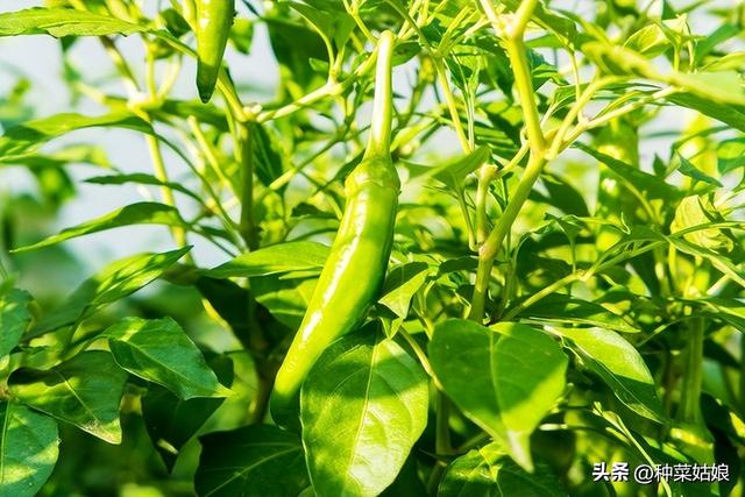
I'm checking: the green leaf near (115,222) further than 0.5 m from the camera? yes
I'm checking: the green chili pepper near (350,248) further than 0.3 m from the camera? yes
I'm checking: the point at (174,335) further than 0.3 m from the camera? yes
I'm checking: the point at (495,355) further than 1 m from the camera? no
I'm checking: the point at (489,369) further than 0.2 m from the camera? yes
I'm checking: the point at (531,348) further than 1 m from the camera? no
